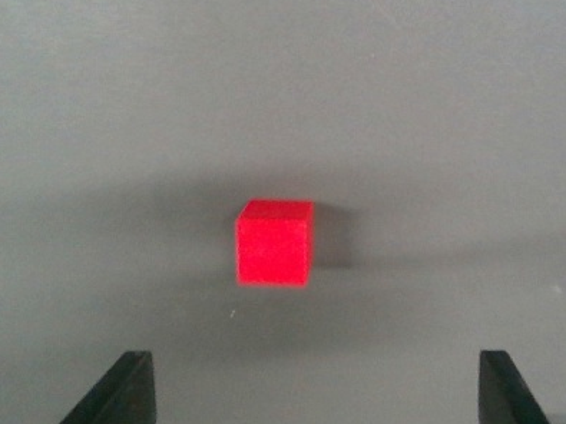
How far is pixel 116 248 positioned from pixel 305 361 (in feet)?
0.420

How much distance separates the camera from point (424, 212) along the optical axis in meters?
0.299

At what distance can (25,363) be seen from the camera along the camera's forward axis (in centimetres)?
36.1

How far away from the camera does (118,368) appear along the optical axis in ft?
0.478

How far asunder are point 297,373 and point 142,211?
132 mm

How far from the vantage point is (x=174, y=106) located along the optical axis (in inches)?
11.80

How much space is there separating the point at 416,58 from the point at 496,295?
142mm

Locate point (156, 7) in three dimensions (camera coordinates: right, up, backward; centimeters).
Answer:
(-6.4, 10.5, -28.5)

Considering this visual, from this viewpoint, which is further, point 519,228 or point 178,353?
point 178,353

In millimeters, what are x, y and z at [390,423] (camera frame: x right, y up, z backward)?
(66, -129, -342)

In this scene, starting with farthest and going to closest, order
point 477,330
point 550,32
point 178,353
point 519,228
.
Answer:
point 178,353 > point 477,330 > point 519,228 > point 550,32

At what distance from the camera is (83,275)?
338 mm

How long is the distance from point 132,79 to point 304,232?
0.406 feet

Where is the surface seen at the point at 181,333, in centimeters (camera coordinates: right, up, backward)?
(-5.9, -7.1, -34.1)

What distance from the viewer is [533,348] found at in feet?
1.033

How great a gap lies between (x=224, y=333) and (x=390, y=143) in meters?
0.148

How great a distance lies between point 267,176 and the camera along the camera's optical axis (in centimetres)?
30.5

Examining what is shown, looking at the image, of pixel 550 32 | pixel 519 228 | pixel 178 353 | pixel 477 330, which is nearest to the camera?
pixel 550 32

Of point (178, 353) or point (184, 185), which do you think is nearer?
point (184, 185)

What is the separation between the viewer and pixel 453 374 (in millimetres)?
327

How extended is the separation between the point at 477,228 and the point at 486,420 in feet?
0.569

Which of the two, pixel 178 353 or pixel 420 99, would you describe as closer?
pixel 420 99

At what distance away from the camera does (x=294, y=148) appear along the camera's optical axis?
0.978 feet
